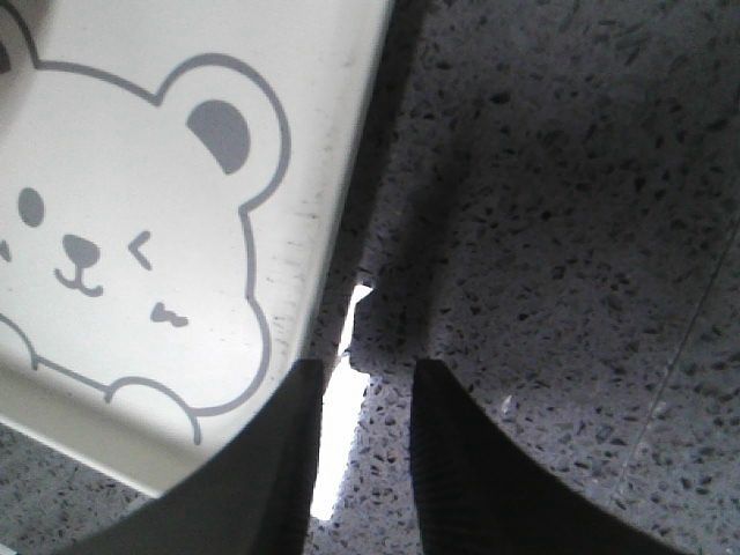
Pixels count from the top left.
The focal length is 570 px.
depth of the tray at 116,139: 13.8 centimetres
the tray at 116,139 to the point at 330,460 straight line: 9.5 centimetres
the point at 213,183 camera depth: 13.3 centimetres
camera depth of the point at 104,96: 13.5 centimetres
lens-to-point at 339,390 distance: 13.8 centimetres
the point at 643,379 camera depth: 11.6 centimetres
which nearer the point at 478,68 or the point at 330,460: the point at 478,68
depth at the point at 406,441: 13.6 centimetres
